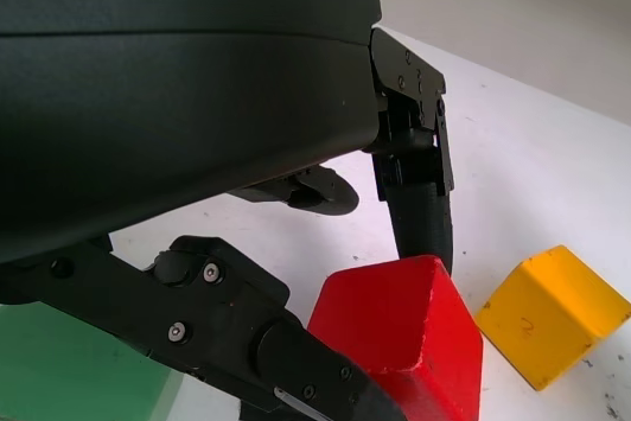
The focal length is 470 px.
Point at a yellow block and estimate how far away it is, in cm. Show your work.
Position in the image: (554, 308)
Edges: (513, 270), (586, 351)
Size in pixels = sqrt((586 - 513)**2 + (351 - 270)**2) = 109 px
Physical size ~ 5.1 cm
Depth = focal length * physical size / size in pixels = 470 * 5.1 / 109 = 22.0 cm
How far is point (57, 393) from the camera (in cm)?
10.7
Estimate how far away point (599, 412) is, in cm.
25.5
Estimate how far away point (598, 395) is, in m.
0.265
